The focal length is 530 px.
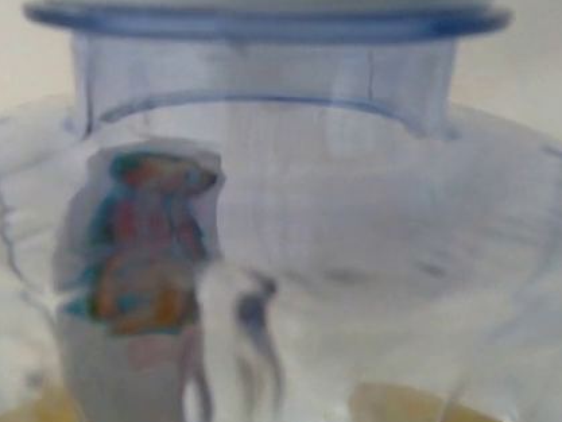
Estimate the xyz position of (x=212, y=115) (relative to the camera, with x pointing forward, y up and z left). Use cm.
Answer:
(21.3, 3.9, 2.8)

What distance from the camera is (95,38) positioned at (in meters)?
0.208

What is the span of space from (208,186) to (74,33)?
0.081 metres

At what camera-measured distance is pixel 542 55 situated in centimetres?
18.4

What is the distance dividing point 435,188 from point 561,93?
5.0 cm

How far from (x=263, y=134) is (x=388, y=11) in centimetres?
6.4

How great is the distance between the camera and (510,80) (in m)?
0.186

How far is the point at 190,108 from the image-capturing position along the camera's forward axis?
213 millimetres

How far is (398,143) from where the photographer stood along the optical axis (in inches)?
8.04

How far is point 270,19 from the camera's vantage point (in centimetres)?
20.9

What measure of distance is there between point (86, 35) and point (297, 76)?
0.086m

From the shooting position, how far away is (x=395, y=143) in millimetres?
205

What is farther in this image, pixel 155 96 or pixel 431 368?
pixel 155 96

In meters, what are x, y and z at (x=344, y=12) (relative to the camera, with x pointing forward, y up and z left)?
(0.205, 0.075, -0.024)

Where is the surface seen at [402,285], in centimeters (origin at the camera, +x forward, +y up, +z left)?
(20.0, -2.8, -4.5)

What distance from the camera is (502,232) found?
0.202 metres

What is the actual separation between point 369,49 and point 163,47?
0.264 feet

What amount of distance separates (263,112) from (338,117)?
0.030 metres

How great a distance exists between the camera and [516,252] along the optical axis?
20.2cm
